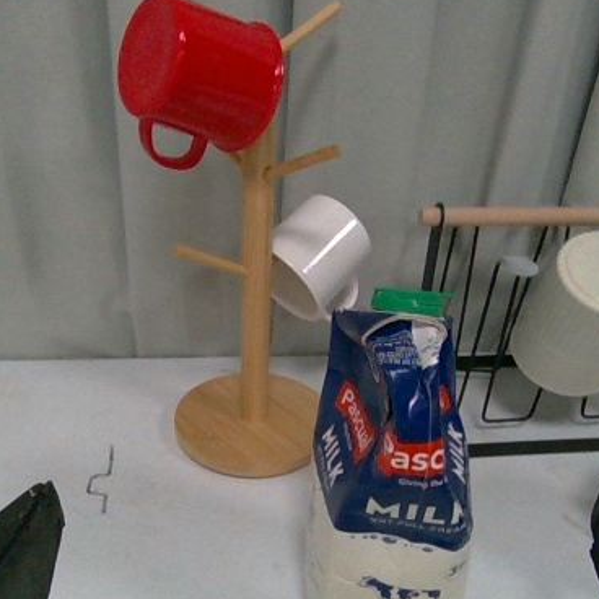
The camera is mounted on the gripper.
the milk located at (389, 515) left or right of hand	Right.
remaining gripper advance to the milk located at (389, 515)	12.5 cm.
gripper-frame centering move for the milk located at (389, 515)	Right: 4.8 cm; down: 12.5 cm.
